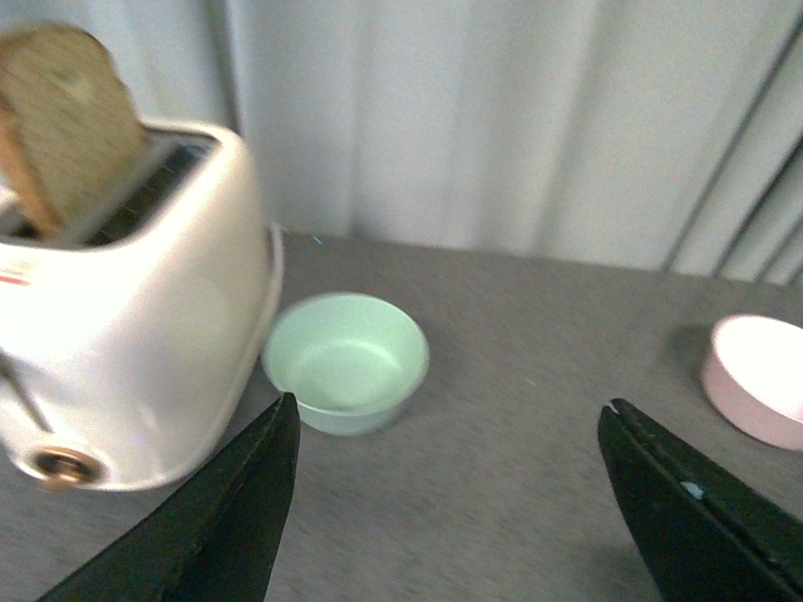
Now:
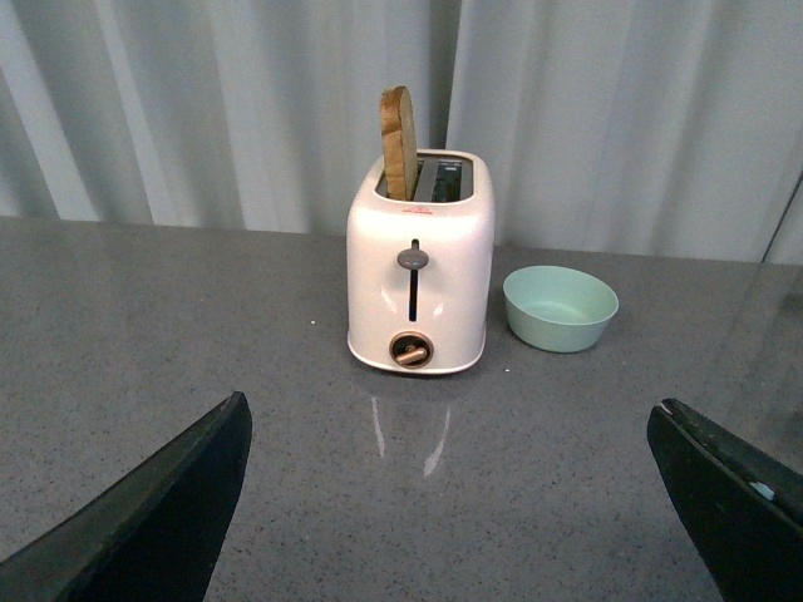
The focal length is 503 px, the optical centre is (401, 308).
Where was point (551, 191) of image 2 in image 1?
[397, 169]
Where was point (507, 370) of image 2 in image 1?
hidden
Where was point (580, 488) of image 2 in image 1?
out of view
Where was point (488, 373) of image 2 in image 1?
hidden
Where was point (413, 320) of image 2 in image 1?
[49, 432]
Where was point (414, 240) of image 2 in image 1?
out of view
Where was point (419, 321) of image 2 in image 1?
[60, 433]
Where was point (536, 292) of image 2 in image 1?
[339, 327]
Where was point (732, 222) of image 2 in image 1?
[629, 223]
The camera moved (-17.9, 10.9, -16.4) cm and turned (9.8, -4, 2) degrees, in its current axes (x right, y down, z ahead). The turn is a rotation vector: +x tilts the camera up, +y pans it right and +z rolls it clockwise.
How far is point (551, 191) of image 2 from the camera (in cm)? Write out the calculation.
In image 1: (397, 169)
Lens distortion: small
Corrected for the turn = (397, 169) rotated by (-9.8, 4, -2) degrees = (429, 258)
Parallax in x = 429 - 551 = -122 px
Pixels from centre = 429 - 401 = 28 px
Depth = (focal length · move right - pixels from centre · move ahead) / parallax = (503 · (-17.9) - 28 · (-16.4)) / (-122) = (-9003.7 - (-459.2)) / (-122) = -8544.5 / (-122) = 70.0 cm
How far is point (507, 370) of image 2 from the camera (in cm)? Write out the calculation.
In image 1: hidden, so can't triangulate
Depth by eye ≈ 49.1 cm
